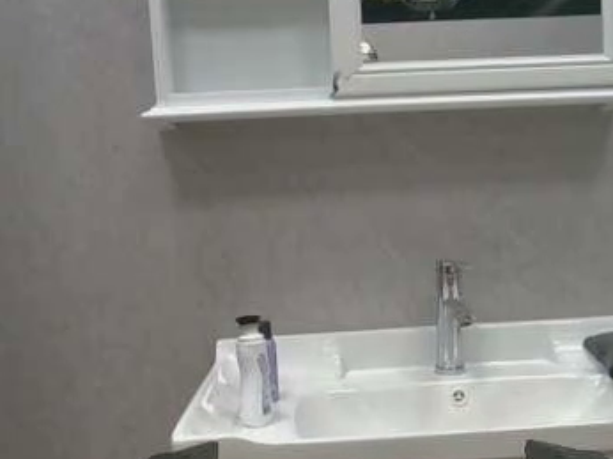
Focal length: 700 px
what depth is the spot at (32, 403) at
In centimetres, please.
118.7
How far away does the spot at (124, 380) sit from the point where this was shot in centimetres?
118.5
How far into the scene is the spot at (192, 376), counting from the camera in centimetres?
118.6
